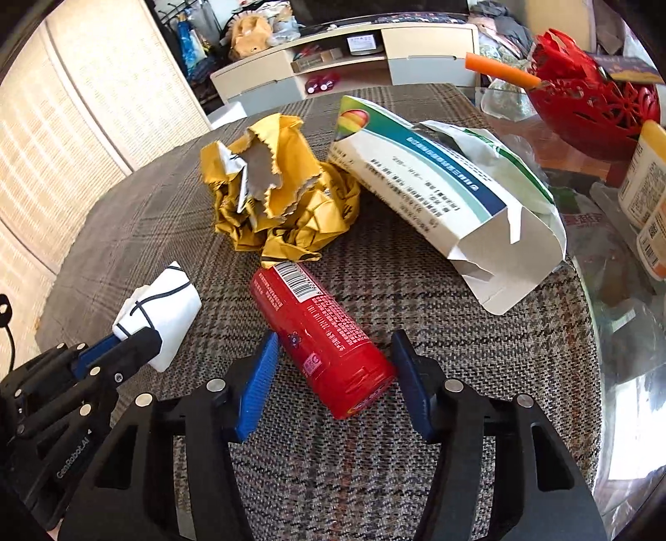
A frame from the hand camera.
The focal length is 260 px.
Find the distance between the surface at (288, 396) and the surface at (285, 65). ~149.6 centimetres.
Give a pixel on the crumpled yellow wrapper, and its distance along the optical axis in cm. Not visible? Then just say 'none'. (279, 200), 11.6 centimetres
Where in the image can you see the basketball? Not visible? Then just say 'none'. none
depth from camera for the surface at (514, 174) ~10.3 centimetres.
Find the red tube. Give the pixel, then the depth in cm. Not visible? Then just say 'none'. (321, 337), 10.7 centimetres
